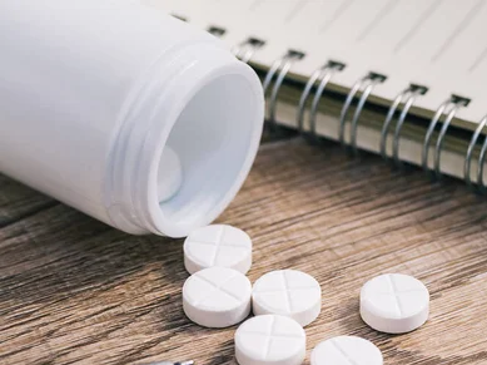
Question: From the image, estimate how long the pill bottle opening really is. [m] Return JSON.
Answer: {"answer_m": 0.025}

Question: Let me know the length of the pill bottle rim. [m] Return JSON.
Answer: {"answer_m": 0.027}

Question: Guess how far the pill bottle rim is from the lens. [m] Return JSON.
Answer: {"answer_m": 0.203}

